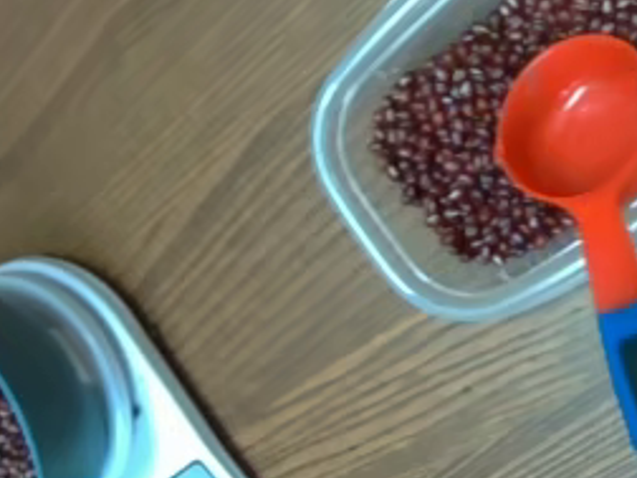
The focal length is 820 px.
1. How far is the point at (97, 426) from me, looking through this camera, in inches? Reply in plain English.
The camera is 17.4 inches from the point at (97, 426).
2. What's the camera's distance to the point at (506, 29), in inches? Reply in plain English.
About 12.6 inches.
3. Compute the norm of the vector from the point at (506, 29) to the point at (370, 464). Measure in inches. Reply in plain English.
Roughly 9.2 inches in a straight line.
4. Checking: how far is the point at (398, 426) from my camera right now, in inches? Reply in plain English.
Looks like 16.4 inches.
5. Which is nearer in depth, the point at (511, 72) or the point at (289, 117)? Reply in plain English.
Should be the point at (511, 72).
6. Quick one: depth of the point at (84, 145), in inches? Reply in plain English.
It's roughly 18.9 inches from the lens.
7. Along the viewing direction, how far away is the point at (370, 464), in inches? Reply in plain English.
Maybe 16.9 inches.
